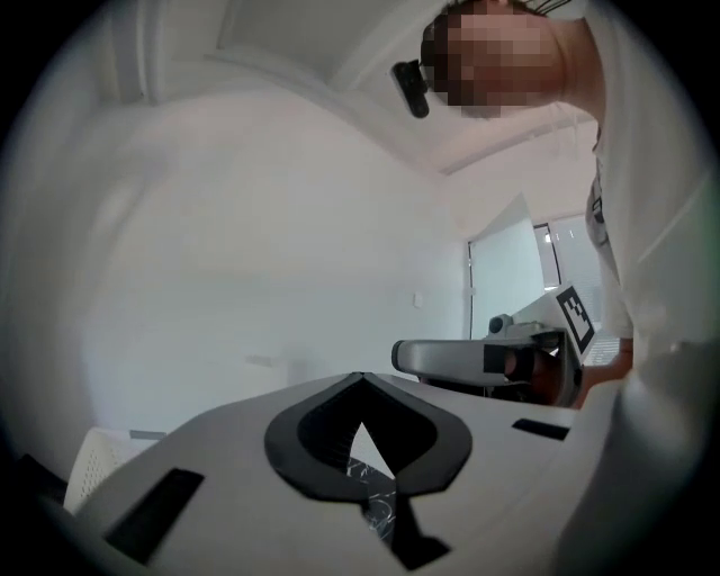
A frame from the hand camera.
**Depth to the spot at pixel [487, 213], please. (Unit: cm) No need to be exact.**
Roughly 147 centimetres.

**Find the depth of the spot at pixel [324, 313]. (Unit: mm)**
Roughly 707 millimetres.

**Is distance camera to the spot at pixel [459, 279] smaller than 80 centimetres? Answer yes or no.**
No.

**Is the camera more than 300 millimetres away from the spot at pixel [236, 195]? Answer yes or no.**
Yes.

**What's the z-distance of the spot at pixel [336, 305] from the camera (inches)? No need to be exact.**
Roughly 29 inches.

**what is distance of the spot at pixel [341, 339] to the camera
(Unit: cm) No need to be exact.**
Roughly 74 centimetres.

